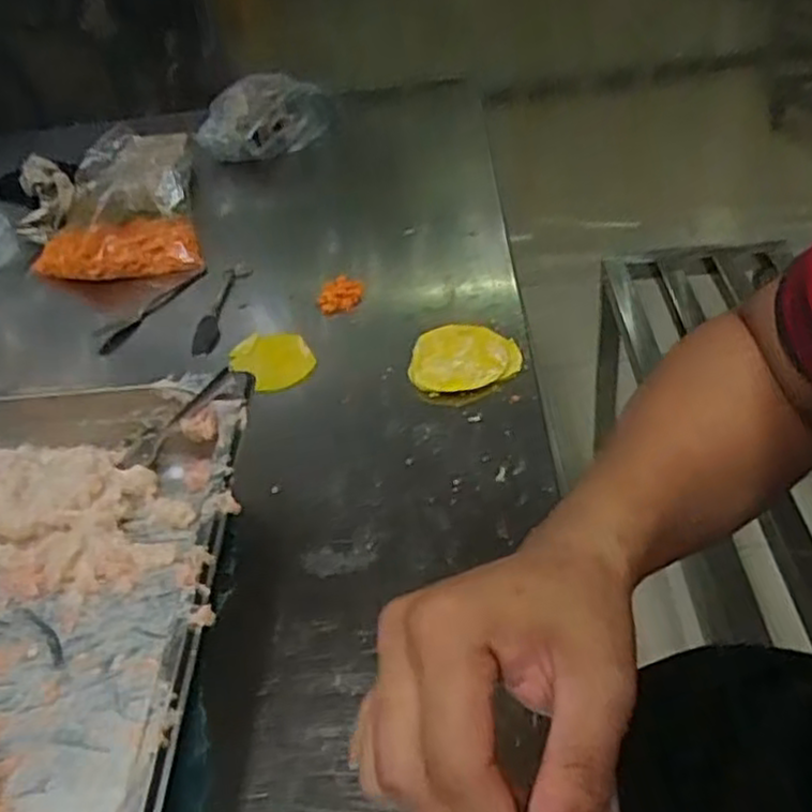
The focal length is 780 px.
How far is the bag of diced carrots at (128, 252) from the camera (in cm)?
78.9
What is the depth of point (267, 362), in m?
0.642
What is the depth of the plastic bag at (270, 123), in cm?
100.5
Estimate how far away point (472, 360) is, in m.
0.602
